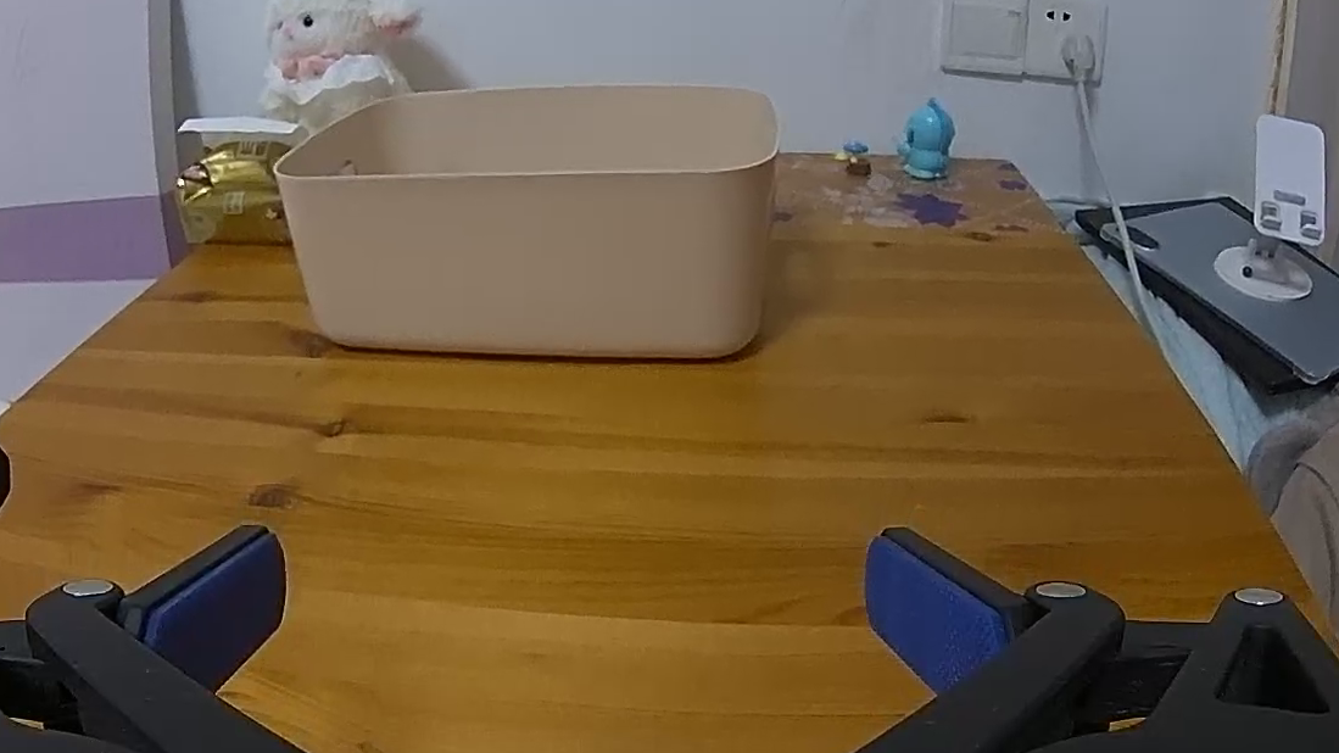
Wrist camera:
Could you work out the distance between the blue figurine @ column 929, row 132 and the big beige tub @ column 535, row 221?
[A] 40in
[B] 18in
[B] 18in
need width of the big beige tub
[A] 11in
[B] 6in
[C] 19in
[A] 11in
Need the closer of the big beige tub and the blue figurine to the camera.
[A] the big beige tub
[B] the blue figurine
[A] the big beige tub
